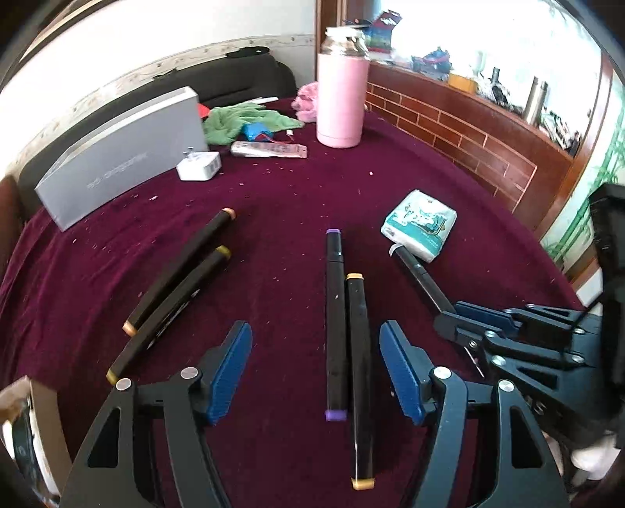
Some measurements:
I need the depth offset of the orange-capped marker located at 181,270 relative to the gold-capped marker located at 360,375, please. (in cm)
4.9 cm
Which would the camera see as farther away: the spot at pixel 267,281 or the spot at pixel 239,94?
the spot at pixel 239,94
how far the purple-capped marker located at 336,324 from the orange-capped marker located at 181,270
(in cm)
13.0 cm
how far away is the yellow-capped marker located at 170,313 from the camera in this shot
(in cm)
15.2 cm
